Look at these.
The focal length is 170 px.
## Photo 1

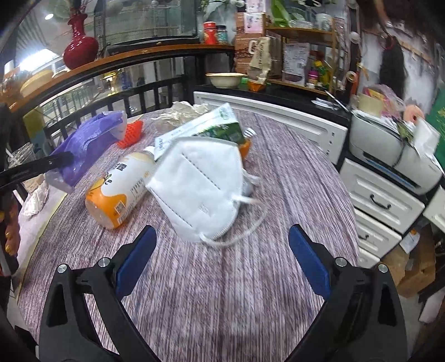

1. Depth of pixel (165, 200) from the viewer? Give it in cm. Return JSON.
{"value_cm": 17.6}
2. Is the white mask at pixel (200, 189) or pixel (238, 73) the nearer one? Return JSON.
{"value": "white mask at pixel (200, 189)"}
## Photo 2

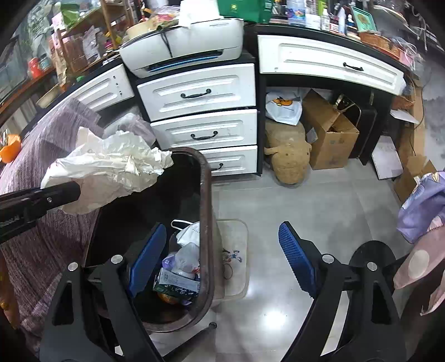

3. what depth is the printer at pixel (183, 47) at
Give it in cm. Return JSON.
{"value_cm": 39.3}
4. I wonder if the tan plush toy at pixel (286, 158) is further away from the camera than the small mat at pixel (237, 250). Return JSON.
{"value": true}
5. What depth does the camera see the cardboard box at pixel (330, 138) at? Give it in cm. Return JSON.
{"value_cm": 72.5}
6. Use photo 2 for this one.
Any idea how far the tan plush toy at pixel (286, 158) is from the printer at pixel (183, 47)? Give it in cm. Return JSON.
{"value_cm": 62.3}
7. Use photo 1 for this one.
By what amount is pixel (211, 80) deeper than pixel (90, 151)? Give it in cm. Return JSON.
{"value_cm": 56.2}
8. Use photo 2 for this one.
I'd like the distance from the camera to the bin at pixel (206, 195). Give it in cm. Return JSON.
{"value_cm": 23.8}
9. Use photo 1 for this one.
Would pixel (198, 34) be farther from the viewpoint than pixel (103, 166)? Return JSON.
{"value": true}
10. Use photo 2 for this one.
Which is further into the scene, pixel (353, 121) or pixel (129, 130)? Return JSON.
{"value": "pixel (353, 121)"}
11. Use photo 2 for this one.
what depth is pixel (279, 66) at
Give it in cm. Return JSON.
{"value_cm": 48.0}
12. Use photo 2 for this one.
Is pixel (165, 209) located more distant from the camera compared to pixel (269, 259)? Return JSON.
{"value": false}
